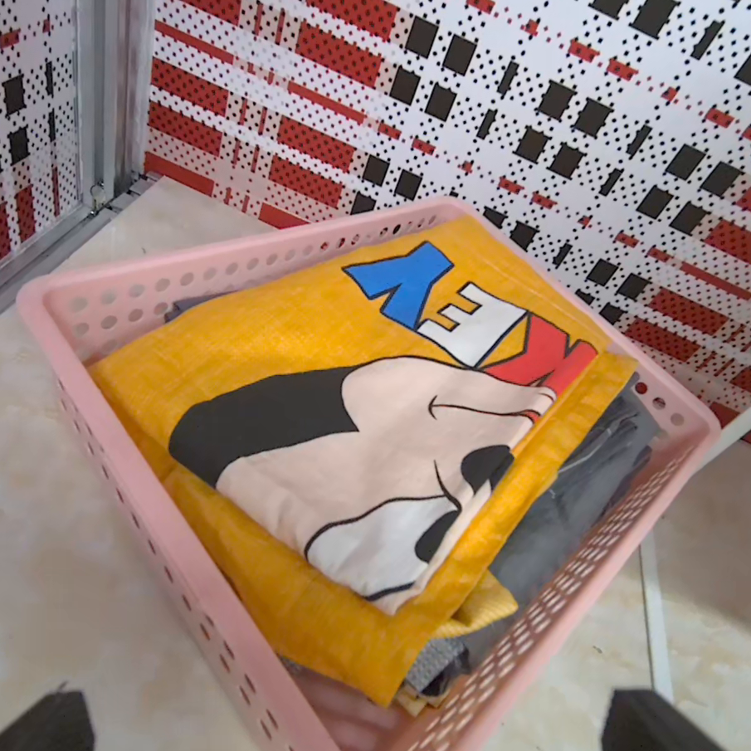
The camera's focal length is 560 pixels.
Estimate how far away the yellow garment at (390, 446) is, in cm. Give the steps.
Physical size ≈ 18.5 cm
Endpoints: (221, 298), (501, 544)
Size in the image = √((501 - 221)² + (544 - 298)²) = 373 px
Distance = focal length · physical size / size in the image = 560 · 18.5 / 373 = 27.8 cm
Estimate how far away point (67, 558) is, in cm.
26.8
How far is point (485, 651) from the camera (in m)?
0.233
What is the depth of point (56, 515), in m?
0.280
